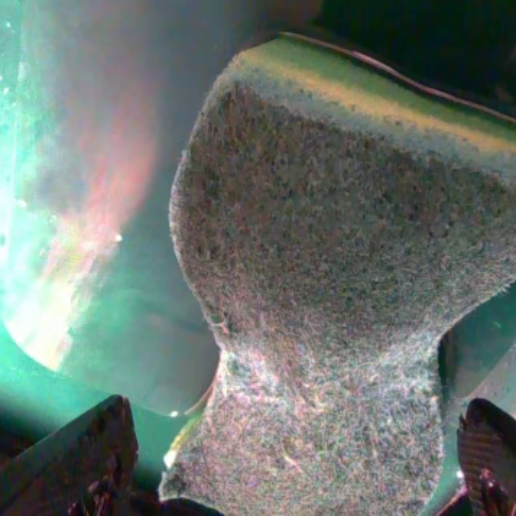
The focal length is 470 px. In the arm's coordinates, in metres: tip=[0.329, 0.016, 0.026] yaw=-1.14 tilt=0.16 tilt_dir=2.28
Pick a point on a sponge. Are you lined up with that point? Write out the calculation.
Sponge: at (366, 285)
Spot straight below the gripper: (297, 398)
Error right in the image ≈ 0.013 m
Error up in the image ≈ 0.033 m
Image right, in the arm's axes = (cos(yaw), sin(yaw)) = (cos(-1.14), sin(-1.14)) = (0.418, -0.909)
Image up, in the arm's axes = (-sin(yaw), cos(yaw)) = (0.909, 0.418)
Move = error right × image right + error up × image up = 0.013 × (0.418, -0.909) + 0.033 × (0.909, 0.418) = (0.035, 0.002) m
Goal = tip + move = (0.329, 0.016) + (0.035, 0.002) = (0.364, 0.018) m
Distance to move = √(0.035² + 0.002²) = 0.035 m
Lined up (within 0.02 m)? 0.035 ≥ 0.02, so no
